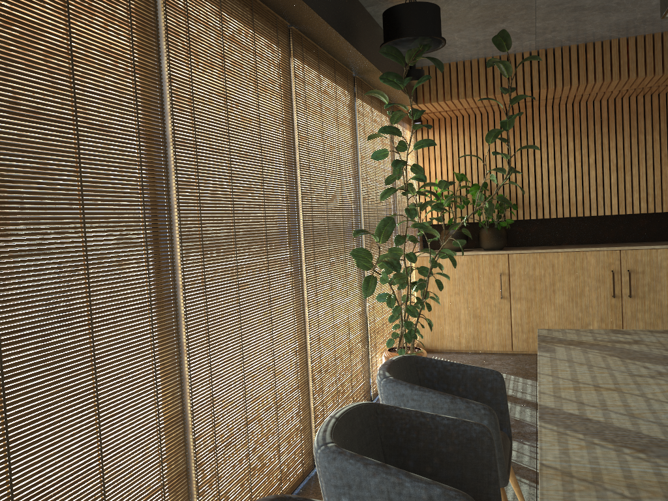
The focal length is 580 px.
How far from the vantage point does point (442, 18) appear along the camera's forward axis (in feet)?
17.0

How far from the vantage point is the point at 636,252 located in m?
6.61

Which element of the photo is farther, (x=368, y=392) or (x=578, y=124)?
(x=578, y=124)

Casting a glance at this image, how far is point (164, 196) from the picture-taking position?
99.0 inches

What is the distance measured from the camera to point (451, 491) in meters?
1.86

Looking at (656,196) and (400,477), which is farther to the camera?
(656,196)

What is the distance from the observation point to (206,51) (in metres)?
2.88

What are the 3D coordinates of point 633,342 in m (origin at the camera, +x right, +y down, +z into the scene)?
(1.75, 0.54, 3.37)

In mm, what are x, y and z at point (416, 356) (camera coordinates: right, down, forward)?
(484, 622, 3392)

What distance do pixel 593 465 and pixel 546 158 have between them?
20.5 feet

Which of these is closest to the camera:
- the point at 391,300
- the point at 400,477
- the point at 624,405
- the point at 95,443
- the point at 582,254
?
the point at 400,477

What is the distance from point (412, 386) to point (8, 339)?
181 cm

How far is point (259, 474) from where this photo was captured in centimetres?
325

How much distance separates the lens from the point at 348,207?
496 centimetres

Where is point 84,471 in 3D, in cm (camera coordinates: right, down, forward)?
(-87, 77, 202)

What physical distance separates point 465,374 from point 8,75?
2660mm

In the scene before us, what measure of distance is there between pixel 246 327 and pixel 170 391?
0.73m

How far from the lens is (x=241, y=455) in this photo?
10.0 feet

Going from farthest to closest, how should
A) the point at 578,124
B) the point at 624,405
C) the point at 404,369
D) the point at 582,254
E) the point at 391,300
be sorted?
the point at 578,124
the point at 582,254
the point at 391,300
the point at 404,369
the point at 624,405

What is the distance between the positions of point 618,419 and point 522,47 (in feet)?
16.5

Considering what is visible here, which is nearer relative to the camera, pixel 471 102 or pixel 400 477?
pixel 400 477

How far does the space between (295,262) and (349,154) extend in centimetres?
159

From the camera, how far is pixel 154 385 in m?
2.41
